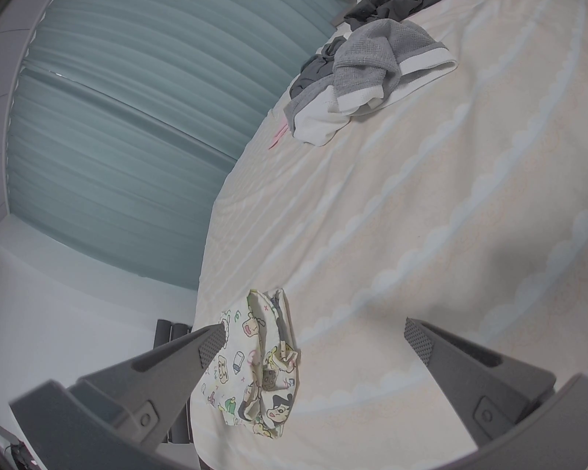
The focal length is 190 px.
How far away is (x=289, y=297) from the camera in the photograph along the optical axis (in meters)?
0.26

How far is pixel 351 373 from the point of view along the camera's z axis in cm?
14.2

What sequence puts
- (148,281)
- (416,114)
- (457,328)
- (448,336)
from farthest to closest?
(148,281) → (416,114) → (457,328) → (448,336)

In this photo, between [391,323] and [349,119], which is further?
[349,119]

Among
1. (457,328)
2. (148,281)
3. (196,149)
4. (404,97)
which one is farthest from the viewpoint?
(148,281)

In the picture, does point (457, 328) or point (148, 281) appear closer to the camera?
point (457, 328)

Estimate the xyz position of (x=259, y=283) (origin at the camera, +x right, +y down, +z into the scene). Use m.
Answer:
(-0.064, 0.089, 0.345)

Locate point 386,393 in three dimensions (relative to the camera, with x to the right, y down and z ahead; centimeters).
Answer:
(6.9, 12.3, 11.1)

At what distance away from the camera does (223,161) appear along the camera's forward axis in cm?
142.1

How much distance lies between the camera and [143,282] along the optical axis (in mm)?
1841

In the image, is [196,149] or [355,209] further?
[196,149]

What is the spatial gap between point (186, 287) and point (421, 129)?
2.61 metres

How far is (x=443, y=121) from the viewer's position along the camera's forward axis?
0.470 feet

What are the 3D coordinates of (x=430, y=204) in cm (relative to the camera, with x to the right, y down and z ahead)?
(11.8, -2.7, 14.0)

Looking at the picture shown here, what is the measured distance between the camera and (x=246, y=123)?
1.29 metres

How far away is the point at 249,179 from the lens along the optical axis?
0.71 meters

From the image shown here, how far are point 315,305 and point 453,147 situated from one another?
219 mm

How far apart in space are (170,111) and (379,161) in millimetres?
1548

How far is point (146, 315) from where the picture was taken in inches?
64.66

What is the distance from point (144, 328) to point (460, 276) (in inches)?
93.45

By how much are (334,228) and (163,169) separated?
5.418 ft

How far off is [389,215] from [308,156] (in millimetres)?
251

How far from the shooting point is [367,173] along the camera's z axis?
0.21 m
